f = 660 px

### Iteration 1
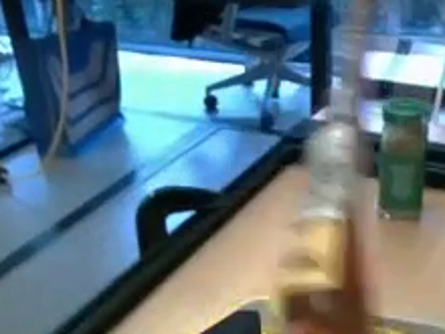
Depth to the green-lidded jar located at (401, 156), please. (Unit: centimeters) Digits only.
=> 58

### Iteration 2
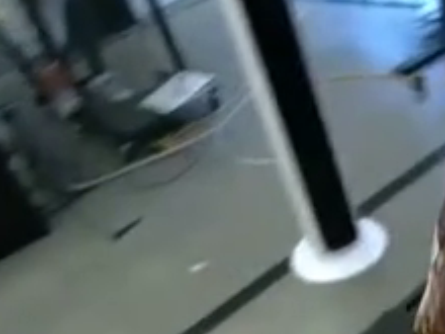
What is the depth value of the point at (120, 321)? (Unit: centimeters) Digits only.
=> 214

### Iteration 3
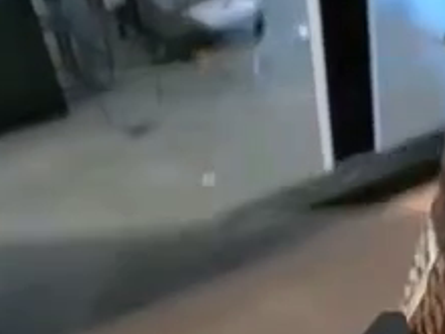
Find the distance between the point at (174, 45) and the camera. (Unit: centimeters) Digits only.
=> 322
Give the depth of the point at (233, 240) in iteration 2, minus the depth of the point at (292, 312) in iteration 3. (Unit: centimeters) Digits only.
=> 203
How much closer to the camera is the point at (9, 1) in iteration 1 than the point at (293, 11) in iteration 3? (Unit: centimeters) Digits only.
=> 64
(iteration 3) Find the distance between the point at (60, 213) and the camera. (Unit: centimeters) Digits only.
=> 218
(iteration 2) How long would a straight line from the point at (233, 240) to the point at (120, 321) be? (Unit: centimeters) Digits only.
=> 46
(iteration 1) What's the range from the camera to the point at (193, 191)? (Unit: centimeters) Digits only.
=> 62
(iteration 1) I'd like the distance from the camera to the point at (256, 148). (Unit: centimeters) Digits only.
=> 302
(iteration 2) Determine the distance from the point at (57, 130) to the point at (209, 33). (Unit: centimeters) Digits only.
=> 147
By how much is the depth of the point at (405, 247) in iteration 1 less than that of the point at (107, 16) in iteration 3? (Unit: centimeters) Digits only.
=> 292
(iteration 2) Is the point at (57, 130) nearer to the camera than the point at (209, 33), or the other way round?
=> point at (57, 130)
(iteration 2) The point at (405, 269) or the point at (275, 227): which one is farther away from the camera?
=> point at (275, 227)
